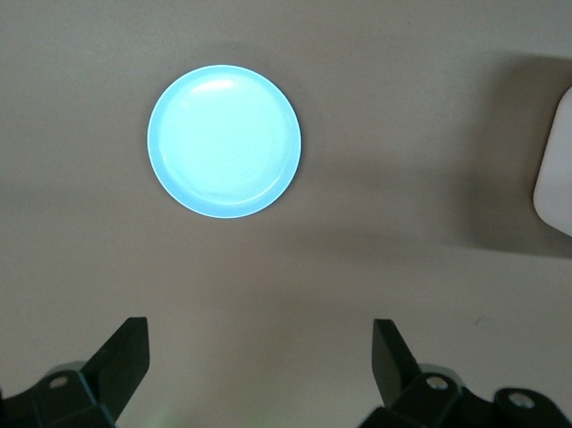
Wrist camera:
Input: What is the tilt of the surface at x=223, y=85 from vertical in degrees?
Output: 82
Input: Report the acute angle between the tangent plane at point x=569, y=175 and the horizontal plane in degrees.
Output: 82
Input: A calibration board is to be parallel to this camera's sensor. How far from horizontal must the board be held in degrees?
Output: 16
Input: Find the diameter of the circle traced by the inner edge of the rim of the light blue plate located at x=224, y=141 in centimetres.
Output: 17
